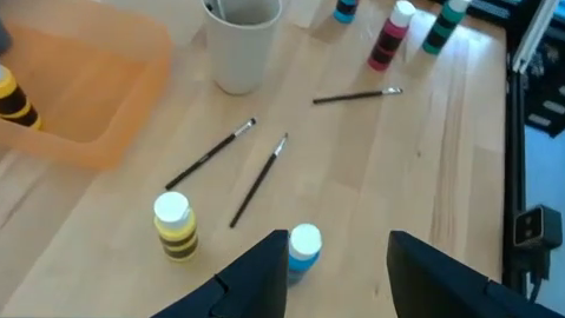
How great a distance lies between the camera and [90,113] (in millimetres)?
461

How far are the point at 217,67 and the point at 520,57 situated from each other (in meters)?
0.502

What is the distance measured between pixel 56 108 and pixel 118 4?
7.69 inches

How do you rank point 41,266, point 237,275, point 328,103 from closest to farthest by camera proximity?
point 237,275 → point 41,266 → point 328,103

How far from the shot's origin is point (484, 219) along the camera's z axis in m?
0.463

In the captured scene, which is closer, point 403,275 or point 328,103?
point 403,275

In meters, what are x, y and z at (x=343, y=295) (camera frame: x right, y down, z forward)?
(0.064, 0.142, 0.388)

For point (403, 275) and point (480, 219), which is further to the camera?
point (480, 219)

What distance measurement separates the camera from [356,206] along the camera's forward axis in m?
0.445

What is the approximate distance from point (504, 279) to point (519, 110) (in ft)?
0.933

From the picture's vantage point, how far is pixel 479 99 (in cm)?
57.7

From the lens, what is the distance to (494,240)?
44.9cm

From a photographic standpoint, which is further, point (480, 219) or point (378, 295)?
point (480, 219)

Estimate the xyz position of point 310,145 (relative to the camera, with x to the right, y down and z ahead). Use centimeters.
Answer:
(3.6, -1.7, 48.3)

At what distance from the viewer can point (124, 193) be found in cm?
41.4

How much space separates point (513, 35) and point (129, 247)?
70.4 centimetres

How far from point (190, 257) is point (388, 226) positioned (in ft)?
0.736

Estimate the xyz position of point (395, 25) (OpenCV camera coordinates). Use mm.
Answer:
(152, -178, 512)

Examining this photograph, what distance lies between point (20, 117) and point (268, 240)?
41.5 centimetres

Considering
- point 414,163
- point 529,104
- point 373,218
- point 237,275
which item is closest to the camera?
point 237,275

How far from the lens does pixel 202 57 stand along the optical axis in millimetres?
534

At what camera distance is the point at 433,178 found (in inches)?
19.07

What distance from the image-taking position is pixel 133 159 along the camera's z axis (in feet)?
1.434
